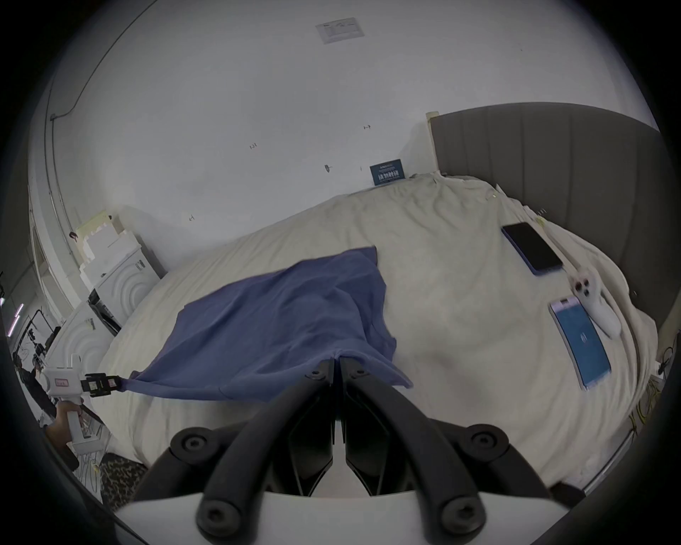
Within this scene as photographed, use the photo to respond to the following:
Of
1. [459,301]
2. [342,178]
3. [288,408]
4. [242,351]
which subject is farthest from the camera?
[342,178]

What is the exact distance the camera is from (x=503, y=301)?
248 millimetres

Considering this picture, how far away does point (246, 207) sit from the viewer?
1.100 m

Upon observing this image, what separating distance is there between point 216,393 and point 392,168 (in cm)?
118.0

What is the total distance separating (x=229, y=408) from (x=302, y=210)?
1.056 meters

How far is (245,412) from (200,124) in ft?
4.548

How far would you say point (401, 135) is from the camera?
0.891m

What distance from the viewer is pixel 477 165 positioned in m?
0.533

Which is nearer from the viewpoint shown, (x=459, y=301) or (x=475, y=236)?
(x=459, y=301)

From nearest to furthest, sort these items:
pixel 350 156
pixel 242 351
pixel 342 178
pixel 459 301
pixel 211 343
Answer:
pixel 459 301
pixel 242 351
pixel 211 343
pixel 350 156
pixel 342 178

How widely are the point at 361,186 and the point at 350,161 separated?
0.499 ft

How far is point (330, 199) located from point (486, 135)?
820 millimetres

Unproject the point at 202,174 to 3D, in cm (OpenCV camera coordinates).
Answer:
(-85.2, -60.6, 95.6)

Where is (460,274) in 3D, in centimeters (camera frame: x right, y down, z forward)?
(21.5, 0.2, 32.4)

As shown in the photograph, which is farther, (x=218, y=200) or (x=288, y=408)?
(x=218, y=200)

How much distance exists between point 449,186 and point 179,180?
152.1 cm

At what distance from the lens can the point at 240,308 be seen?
0.449 m

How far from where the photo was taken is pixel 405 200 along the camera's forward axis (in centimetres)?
66.7

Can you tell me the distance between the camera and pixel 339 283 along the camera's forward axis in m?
0.389

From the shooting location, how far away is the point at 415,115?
81.7 centimetres

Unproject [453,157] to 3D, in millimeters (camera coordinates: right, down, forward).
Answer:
(478, -493, 682)

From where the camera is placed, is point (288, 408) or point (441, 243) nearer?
point (288, 408)

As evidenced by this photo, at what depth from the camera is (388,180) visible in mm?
1033
